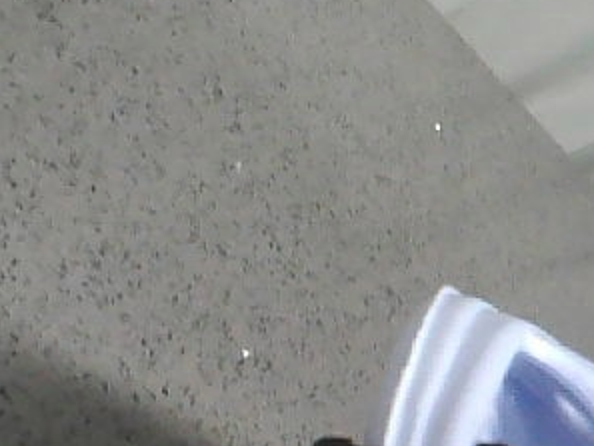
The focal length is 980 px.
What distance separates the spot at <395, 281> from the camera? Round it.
Approximately 46 cm
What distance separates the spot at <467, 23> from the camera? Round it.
Approximately 65 cm
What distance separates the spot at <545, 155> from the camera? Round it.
Approximately 69 cm
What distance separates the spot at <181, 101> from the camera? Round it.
Approximately 39 cm
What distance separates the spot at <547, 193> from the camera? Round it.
Approximately 66 cm
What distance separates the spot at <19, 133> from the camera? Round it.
Approximately 32 cm
